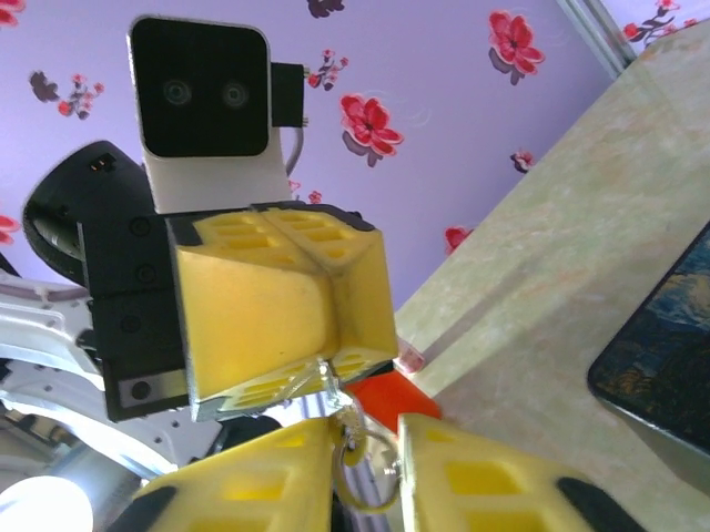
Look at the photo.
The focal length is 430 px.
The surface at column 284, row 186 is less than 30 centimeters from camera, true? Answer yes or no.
Yes

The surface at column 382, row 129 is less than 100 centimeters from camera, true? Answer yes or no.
Yes

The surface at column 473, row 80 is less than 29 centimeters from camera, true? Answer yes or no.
No

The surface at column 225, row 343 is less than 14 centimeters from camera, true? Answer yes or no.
Yes

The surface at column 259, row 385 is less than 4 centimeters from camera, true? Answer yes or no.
No

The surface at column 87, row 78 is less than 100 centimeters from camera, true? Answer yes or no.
Yes

